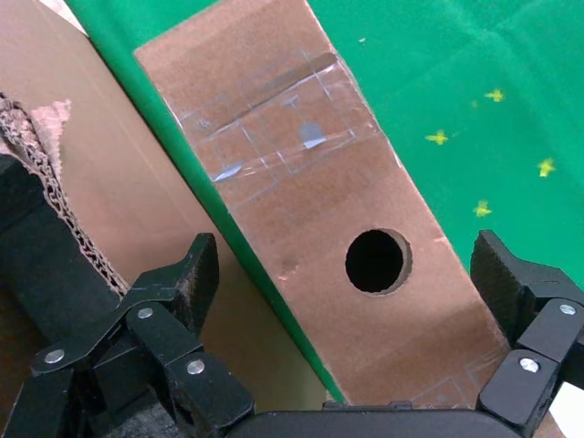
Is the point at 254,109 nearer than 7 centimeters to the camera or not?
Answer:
no
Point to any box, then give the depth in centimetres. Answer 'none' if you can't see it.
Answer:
332,210, 13.2 centimeters
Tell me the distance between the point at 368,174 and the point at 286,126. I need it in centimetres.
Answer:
3.1 centimeters
